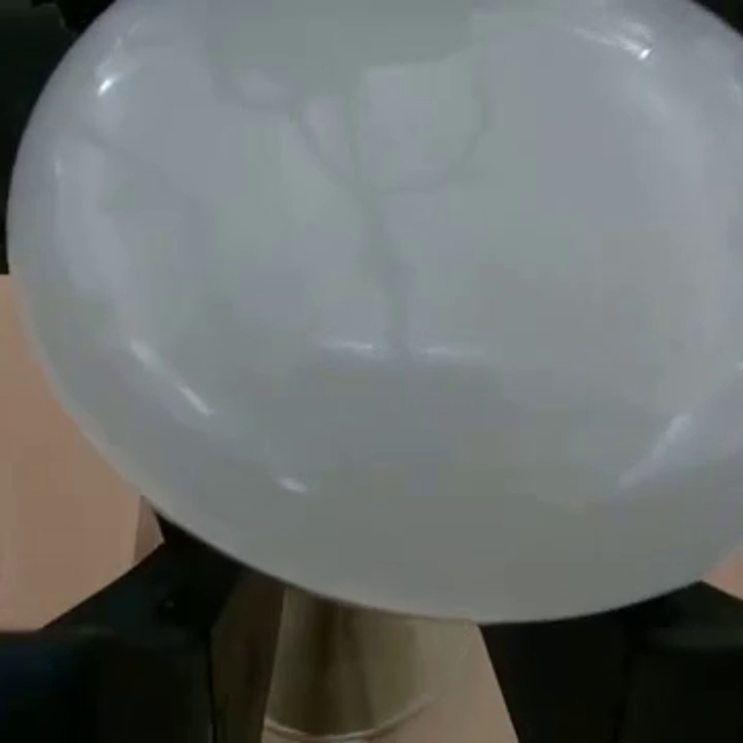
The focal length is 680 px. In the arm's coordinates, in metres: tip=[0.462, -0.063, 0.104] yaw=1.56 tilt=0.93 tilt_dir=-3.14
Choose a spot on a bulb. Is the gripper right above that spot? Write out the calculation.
Bulb: pixel (440, 310)
Spot straight below the gripper: (374, 483)
Gap right in the picture ≈ 0.002 m
Gap up in the picture ≈ -0.005 m, after correcting for the viewing angle (in raw pixels, the point is above the landing spot)
Picture right, in the arm's axes = (cos(yaw), sin(yaw)) = (cos(1.56), sin(1.56)) = (0.011, 1.000)
Picture up, in the arm's axes = (-sin(yaw), cos(yaw)) = (-1.000, 0.011)
Move = gap right × picture right + gap up × picture up = 0.002 × (0.011, 1.000) + (-0.005) × (-1.000, 0.011) = (0.005, 0.002) m
Target = tip + move = (0.462, -0.063) + (0.005, 0.002) = (0.467, -0.061) m
Distance to move = √(0.005² + 0.002²) = 0.005 m
Lined up (within 0.02 m)? 0.005 < 0.02, so yes
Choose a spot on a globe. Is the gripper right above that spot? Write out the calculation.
Globe: pixel (263, 525)
Spot straight below the gripper: (374, 483)
Gap right in the picture ≈ -0.015 m
Gap up in the picture ≈ -0.022 m
Picture right, in the arm's axes = (cos(yaw), sin(yaw)) = (cos(1.56), sin(1.56)) = (0.011, 1.000)
Picture up, in the arm's axes = (-sin(yaw), cos(yaw)) = (-1.000, 0.011)
Move = gap right × picture right + gap up × picture up = -0.015 × (0.011, 1.000) + (-0.022) × (-1.000, 0.011) = (0.022, -0.015) m
Target = tip + move = (0.462, -0.063) + (0.022, -0.015) = (0.484, -0.078) m
Distance to move = √(0.022² + (-0.015)²) = 0.027 m
Lined up (within 0.02 m)? 0.027 ≥ 0.02, so no
